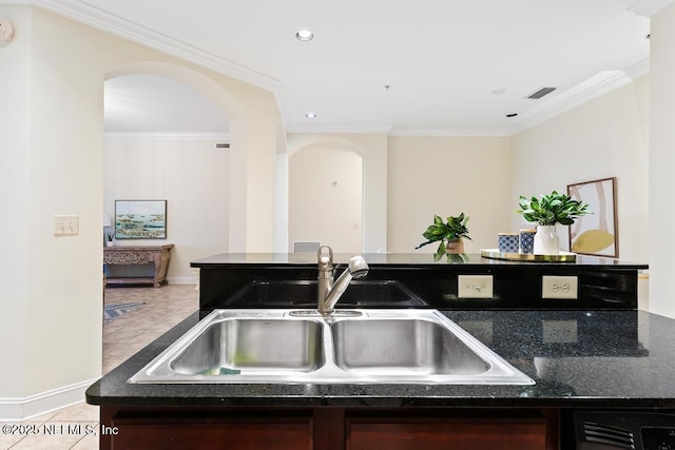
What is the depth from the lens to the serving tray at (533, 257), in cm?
120.5
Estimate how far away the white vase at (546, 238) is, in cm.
126.1
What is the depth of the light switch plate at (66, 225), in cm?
207.4
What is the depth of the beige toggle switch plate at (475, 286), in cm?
110.4
